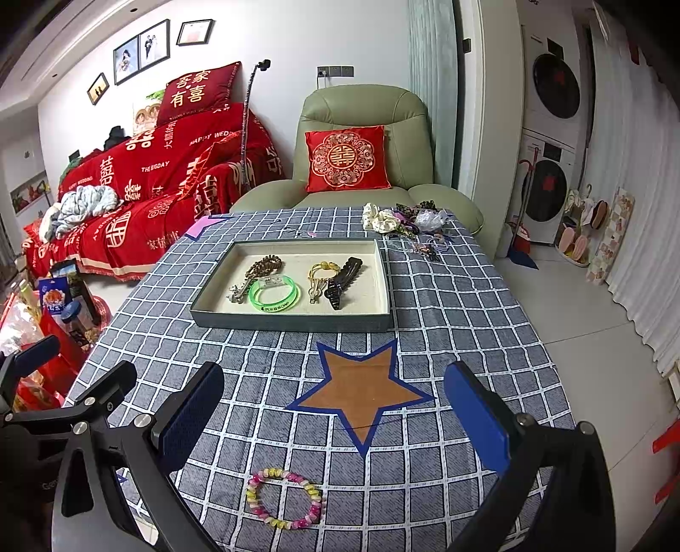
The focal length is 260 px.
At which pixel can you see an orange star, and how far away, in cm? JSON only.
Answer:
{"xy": [361, 392], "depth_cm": 28.1}

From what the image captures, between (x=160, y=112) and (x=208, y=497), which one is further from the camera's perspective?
(x=160, y=112)

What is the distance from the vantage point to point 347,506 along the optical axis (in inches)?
7.10

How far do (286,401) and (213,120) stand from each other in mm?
1844

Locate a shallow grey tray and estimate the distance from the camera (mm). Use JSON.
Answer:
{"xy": [289, 324], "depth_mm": 347}

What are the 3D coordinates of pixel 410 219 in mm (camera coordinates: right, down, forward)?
(191, -175, 611)

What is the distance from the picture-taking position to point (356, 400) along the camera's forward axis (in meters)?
0.273

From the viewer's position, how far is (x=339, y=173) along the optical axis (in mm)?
1152

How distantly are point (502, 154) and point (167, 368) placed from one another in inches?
61.62

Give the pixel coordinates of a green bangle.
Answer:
(274,293)

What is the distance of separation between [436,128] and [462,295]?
4.047ft

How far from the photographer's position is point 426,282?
1.415 feet

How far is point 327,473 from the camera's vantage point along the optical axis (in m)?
0.208

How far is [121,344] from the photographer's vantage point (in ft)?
1.092

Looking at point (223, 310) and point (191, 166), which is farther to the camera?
point (191, 166)

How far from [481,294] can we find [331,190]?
3.114 ft

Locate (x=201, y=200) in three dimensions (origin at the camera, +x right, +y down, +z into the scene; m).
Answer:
(-0.612, -0.417, 1.055)

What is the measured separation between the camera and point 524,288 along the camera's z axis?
4.226 feet

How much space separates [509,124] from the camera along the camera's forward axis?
0.901 metres

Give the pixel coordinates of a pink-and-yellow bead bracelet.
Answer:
(284, 498)

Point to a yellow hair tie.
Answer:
[320,271]

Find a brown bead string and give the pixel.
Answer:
[266,265]

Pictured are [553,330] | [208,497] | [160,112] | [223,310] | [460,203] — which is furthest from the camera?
[160,112]
